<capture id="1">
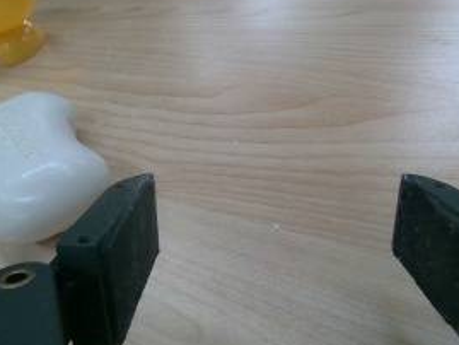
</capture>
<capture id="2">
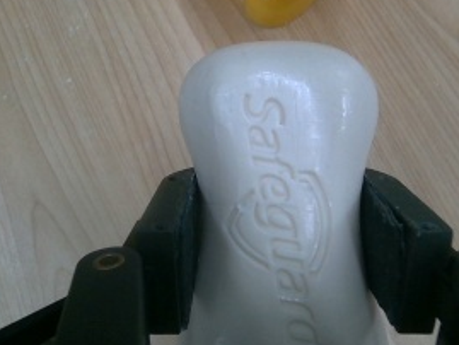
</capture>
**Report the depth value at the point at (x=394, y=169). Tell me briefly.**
About 166mm.

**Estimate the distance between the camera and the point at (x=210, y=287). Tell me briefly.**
78mm or so.

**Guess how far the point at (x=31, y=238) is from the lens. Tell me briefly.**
Maybe 161mm.

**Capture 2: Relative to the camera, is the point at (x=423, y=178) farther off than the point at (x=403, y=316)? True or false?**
true

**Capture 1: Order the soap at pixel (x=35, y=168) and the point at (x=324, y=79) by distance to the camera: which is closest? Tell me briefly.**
The soap at pixel (x=35, y=168) is nearer.

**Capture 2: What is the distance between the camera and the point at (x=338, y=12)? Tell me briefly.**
The depth is 186mm.

